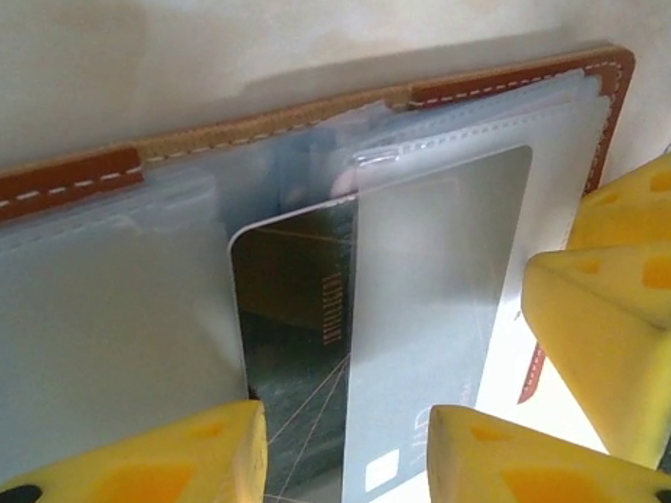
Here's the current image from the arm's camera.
Work out how far the spot at (388, 25) is from the camera's viewpoint.
3.2 inches

Along the viewing direction, how far away is the credit card seen at (368, 307)?
3.9 inches

Check: the spot at (355, 45) nearer than 8 inches to camera? (yes/no)
yes

